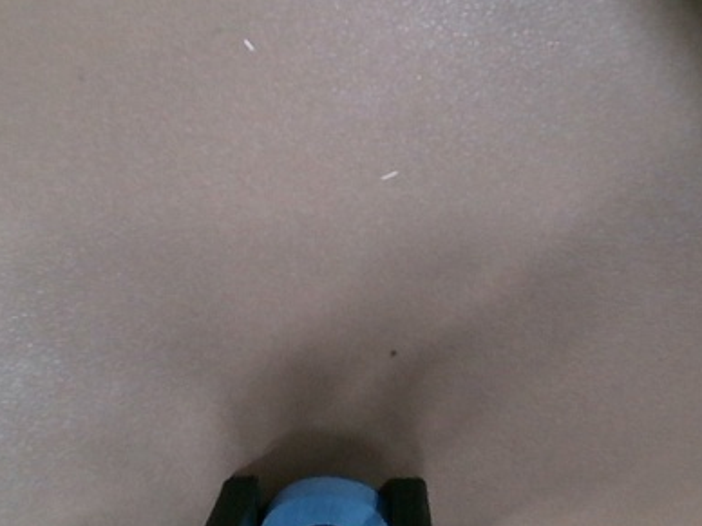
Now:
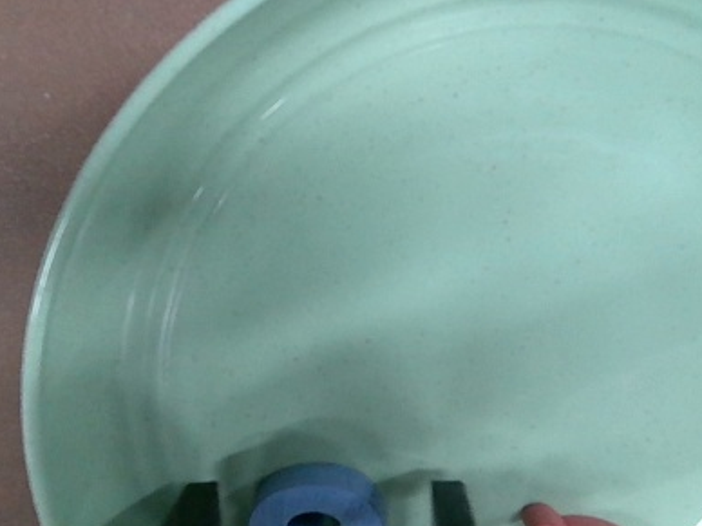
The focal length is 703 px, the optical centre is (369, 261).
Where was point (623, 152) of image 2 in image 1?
out of view
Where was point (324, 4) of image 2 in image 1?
out of view
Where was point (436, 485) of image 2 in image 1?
on the gripper
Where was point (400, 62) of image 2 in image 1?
out of view
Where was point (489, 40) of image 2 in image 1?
out of view
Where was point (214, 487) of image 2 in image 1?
on the gripper
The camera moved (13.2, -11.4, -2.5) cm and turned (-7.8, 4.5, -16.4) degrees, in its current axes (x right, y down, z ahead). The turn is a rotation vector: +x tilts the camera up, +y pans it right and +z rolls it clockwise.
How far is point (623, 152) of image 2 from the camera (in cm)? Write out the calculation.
Same point in image 1: out of view, so can't triangulate
Depth by eye ≈ 14.2 cm
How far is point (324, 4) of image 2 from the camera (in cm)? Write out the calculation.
Same point in image 1: out of view, so can't triangulate
Depth by eye ≈ 12.0 cm
